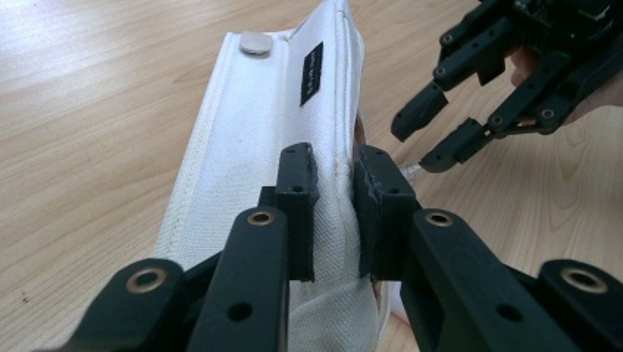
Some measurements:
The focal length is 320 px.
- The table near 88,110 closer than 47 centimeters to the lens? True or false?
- True.
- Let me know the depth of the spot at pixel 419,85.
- 31.3 centimeters.
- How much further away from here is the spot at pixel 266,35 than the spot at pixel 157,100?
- My estimate is 3.7 centimeters.
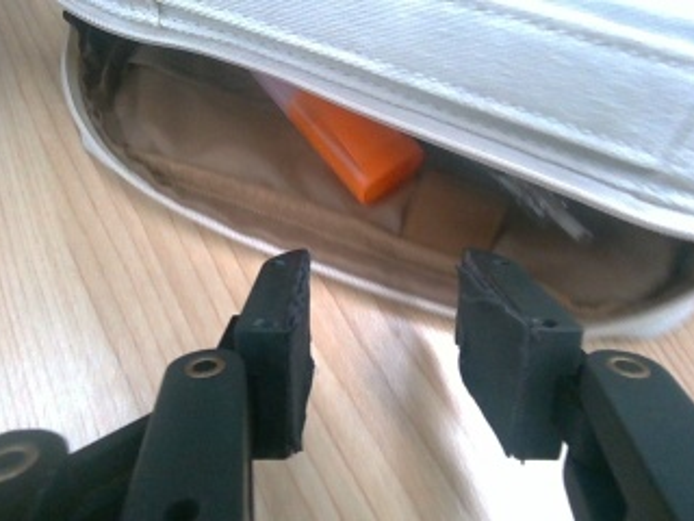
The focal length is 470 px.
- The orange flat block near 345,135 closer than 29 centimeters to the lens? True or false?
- True.
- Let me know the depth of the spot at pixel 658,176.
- 9.1 centimeters.
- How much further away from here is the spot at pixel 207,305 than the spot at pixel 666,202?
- My estimate is 5.2 centimeters.
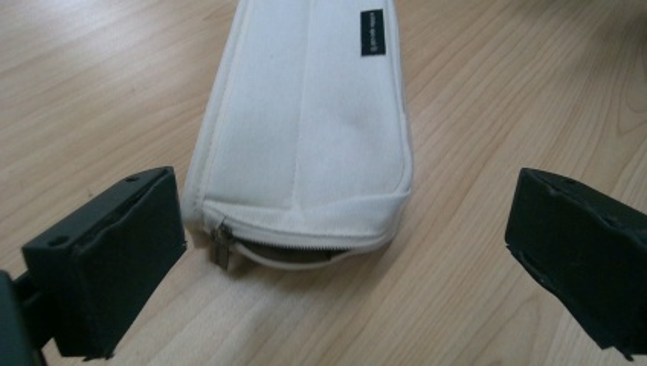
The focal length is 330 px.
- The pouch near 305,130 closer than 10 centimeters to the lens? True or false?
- False.
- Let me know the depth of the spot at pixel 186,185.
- 17.2 centimeters.
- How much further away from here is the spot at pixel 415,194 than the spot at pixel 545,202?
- My estimate is 11.2 centimeters.
